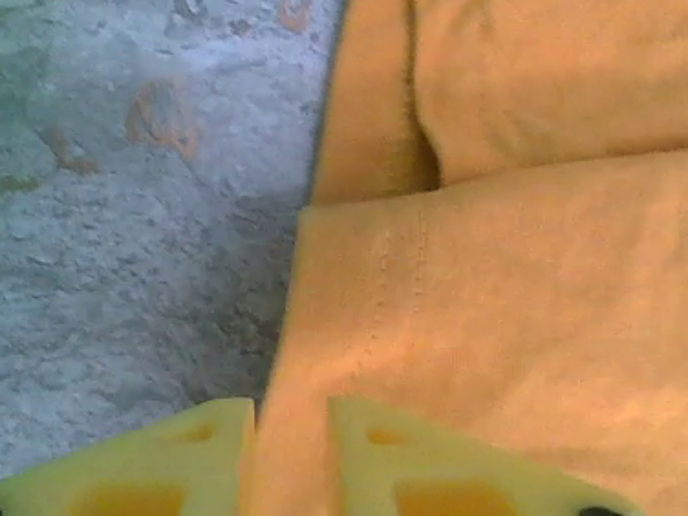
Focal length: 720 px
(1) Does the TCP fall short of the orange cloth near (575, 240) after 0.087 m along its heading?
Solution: No
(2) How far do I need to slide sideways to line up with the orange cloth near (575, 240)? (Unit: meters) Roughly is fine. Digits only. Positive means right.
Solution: +0.06
